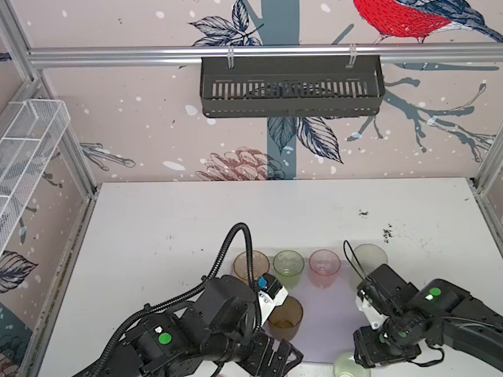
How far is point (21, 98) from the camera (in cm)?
91.7
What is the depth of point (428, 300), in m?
0.576
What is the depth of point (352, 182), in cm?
125.3
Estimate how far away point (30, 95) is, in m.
0.939
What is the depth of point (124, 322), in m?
0.521
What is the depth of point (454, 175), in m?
1.249
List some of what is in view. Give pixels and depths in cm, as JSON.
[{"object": "pink clear glass", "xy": [324, 266], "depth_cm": 103.4}]
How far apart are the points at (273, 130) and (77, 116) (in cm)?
51.6
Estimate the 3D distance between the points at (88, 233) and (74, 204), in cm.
16.1
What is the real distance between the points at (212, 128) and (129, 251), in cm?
40.0
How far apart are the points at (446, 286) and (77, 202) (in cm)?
106.0
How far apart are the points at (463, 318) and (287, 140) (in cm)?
75.0
